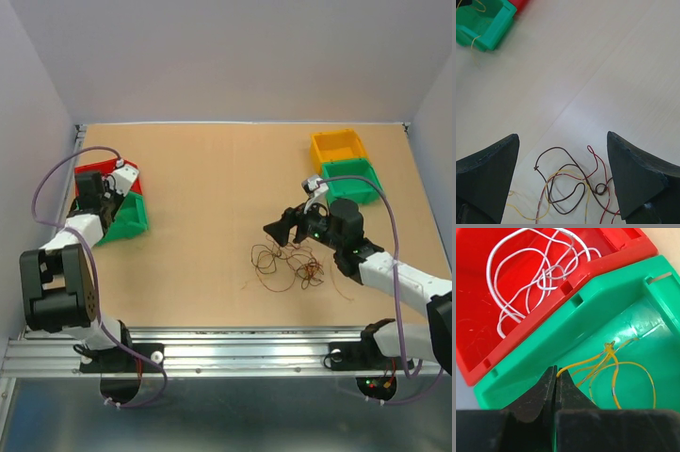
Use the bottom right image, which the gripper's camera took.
Prompt: Check whether the green bin located at column 674, row 306 sits less than 0.038 metres away from the jaw tips.
Response: no

